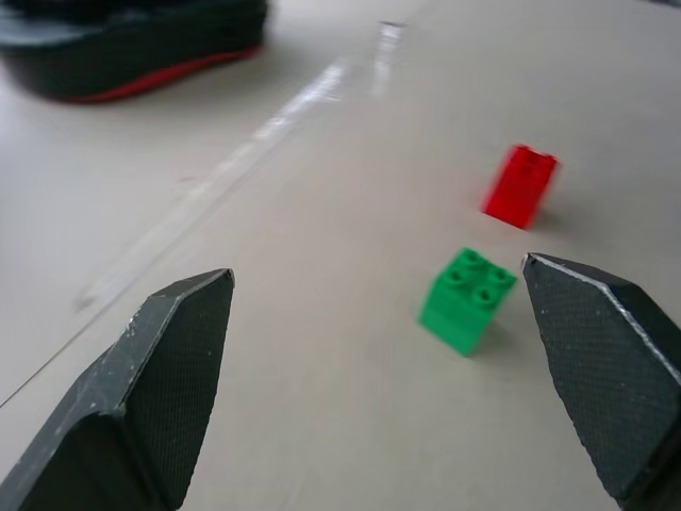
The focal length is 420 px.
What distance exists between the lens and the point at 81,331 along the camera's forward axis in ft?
0.703

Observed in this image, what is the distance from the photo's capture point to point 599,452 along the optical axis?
7.2 centimetres

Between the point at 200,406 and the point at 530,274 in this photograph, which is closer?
the point at 200,406

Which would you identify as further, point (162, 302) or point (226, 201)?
point (226, 201)

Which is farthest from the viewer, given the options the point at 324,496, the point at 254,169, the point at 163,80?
the point at 163,80

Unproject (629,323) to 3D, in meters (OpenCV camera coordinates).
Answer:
(0.046, 0.011, 0.066)

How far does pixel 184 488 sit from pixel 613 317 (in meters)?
0.078

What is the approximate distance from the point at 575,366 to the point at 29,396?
0.226 metres

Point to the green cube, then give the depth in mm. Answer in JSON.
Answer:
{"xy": [467, 299], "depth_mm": 191}

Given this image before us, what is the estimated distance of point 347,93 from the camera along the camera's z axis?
14.56 inches

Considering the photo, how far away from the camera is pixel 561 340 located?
86 mm

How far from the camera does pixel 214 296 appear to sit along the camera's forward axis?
0.090m

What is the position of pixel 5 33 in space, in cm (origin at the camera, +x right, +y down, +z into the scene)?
(-23.9, -16.0, 29.5)

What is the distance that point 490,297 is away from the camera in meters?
0.189

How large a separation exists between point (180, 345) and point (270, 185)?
229 mm

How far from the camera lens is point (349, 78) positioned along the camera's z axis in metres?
0.387

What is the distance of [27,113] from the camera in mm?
336
